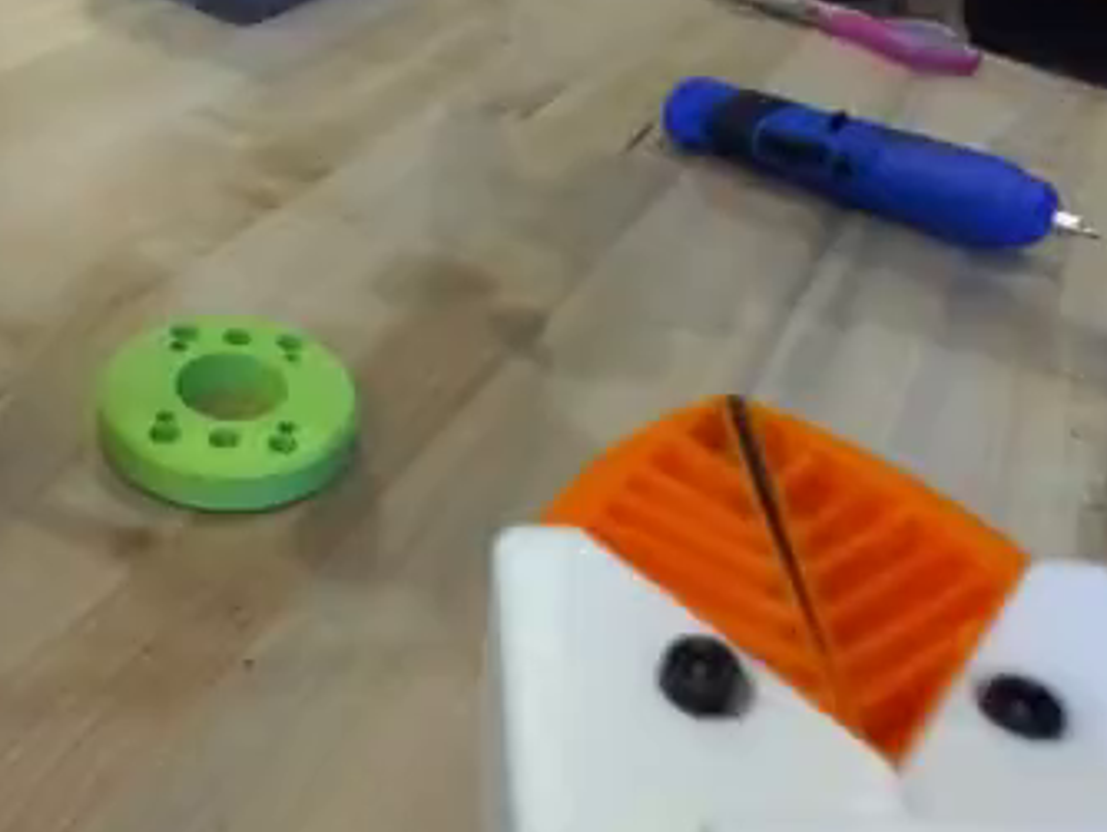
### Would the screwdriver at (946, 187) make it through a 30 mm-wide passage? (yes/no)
No

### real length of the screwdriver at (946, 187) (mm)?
243 mm

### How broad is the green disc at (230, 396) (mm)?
86 mm

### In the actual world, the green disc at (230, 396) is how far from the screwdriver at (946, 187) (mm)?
390 mm

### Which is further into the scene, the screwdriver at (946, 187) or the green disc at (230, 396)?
The screwdriver

